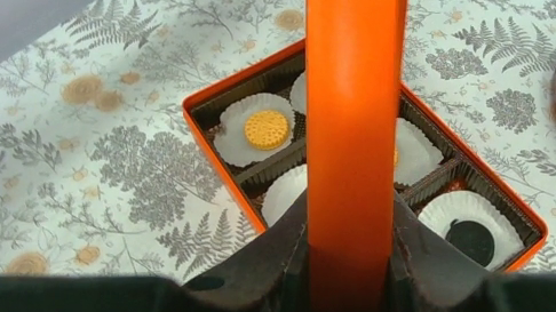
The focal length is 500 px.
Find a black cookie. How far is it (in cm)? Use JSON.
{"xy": [470, 237], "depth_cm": 46.1}
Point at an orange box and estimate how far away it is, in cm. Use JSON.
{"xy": [460, 174], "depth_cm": 48.5}
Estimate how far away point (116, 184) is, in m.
0.506
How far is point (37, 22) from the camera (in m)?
0.644
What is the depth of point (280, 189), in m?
0.485
